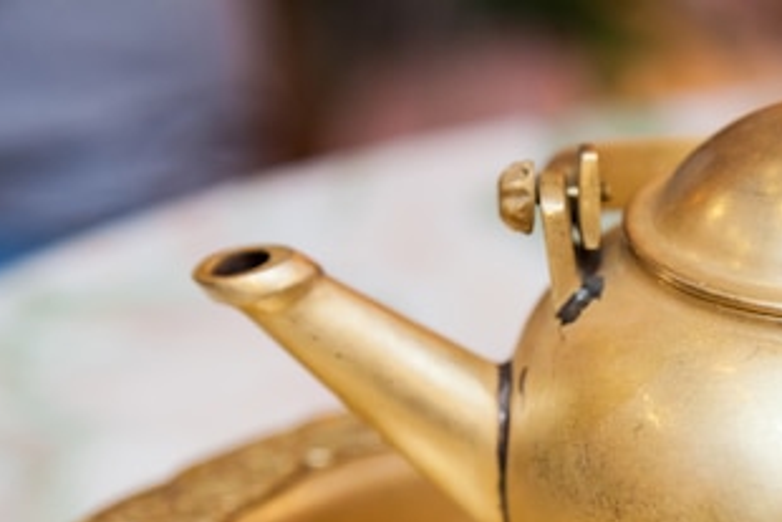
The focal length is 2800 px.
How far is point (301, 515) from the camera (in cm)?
59.1
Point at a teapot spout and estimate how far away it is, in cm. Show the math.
Location: (379, 369)
Endpoints: (225, 250), (500, 470)
Size in pixels = sqrt((500 - 225)^2 + (470 - 250)^2) = 352 px
Real size ≈ 6.3 cm
Distance = focal length * real size / size in pixels = 2800 * 6.3 / 352 = 50.1 cm
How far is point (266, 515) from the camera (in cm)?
58.7
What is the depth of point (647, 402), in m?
0.467
